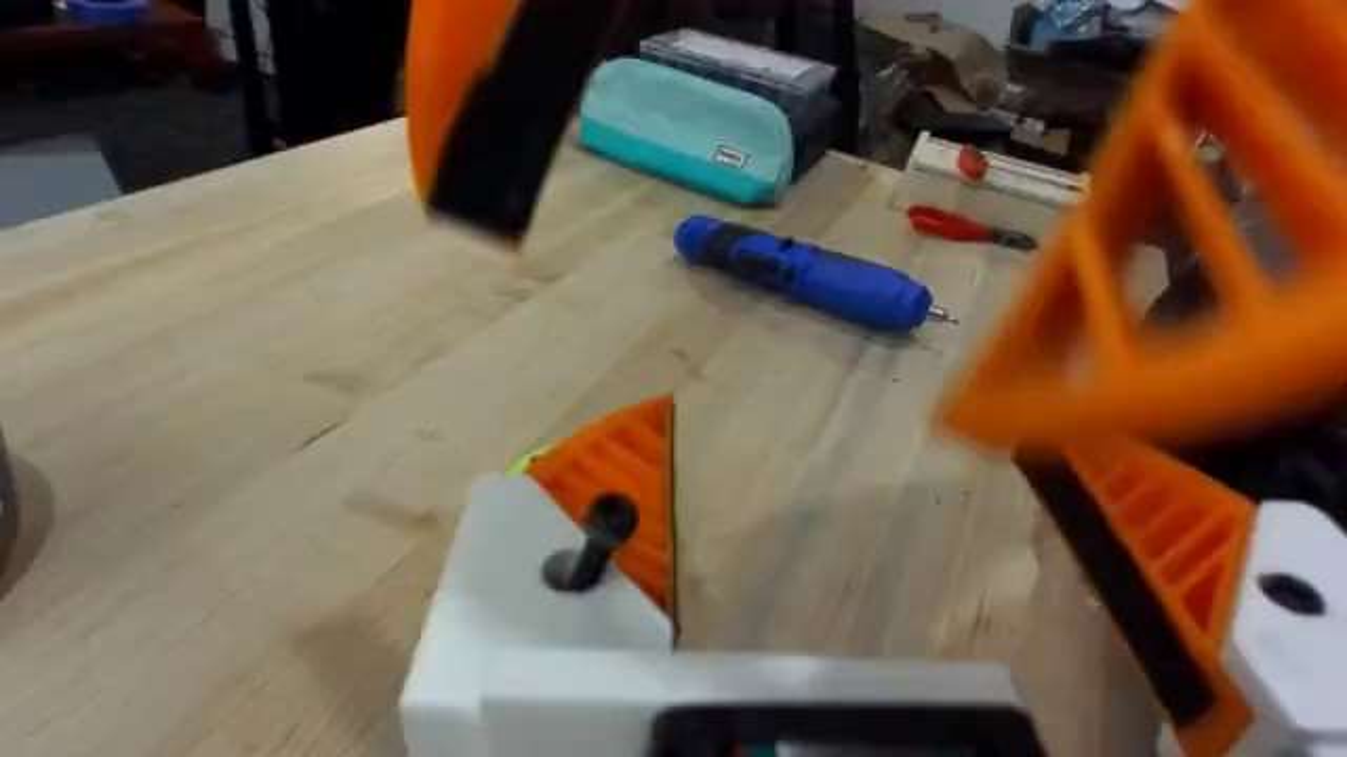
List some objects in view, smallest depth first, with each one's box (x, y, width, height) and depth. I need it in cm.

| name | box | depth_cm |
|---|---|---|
| blue electric screwdriver | [674, 217, 282, 113] | 56.1 |
| teal pencil case | [579, 59, 214, 147] | 73.6 |
| red pliers | [907, 204, 131, 46] | 75.9 |

